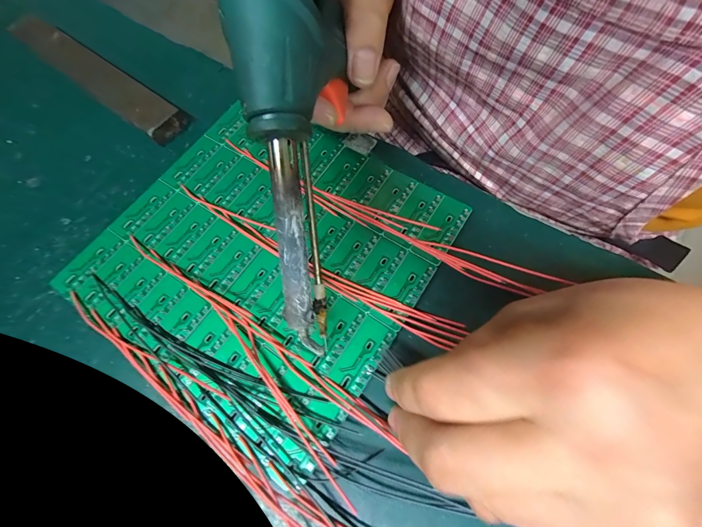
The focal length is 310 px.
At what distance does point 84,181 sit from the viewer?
0.23m

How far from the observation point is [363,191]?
0.21m

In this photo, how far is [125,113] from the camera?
23.8cm

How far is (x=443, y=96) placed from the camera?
213 mm

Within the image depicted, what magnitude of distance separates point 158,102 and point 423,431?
0.939ft

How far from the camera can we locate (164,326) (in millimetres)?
183

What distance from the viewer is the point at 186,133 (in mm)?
249

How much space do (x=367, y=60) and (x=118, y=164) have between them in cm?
20.3

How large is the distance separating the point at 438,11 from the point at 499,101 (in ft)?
0.19

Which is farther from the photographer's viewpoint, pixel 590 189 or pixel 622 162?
pixel 590 189

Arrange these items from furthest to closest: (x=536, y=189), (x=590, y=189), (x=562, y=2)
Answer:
(x=536, y=189) > (x=590, y=189) > (x=562, y=2)

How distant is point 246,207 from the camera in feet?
0.70

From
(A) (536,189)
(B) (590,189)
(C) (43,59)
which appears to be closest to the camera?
(B) (590,189)

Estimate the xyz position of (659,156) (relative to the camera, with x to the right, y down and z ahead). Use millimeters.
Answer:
(137, -48, 139)

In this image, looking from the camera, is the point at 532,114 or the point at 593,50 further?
the point at 532,114

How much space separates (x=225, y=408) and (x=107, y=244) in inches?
5.36

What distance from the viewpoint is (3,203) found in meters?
0.23

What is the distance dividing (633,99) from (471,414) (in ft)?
0.48

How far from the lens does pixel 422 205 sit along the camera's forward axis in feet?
0.68

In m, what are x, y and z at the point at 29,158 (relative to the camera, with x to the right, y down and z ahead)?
(-0.251, -0.082, 0.244)

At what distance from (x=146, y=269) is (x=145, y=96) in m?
0.14

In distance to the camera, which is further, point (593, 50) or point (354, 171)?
point (354, 171)

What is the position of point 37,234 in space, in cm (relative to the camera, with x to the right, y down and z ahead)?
(-21.8, -2.0, 21.8)
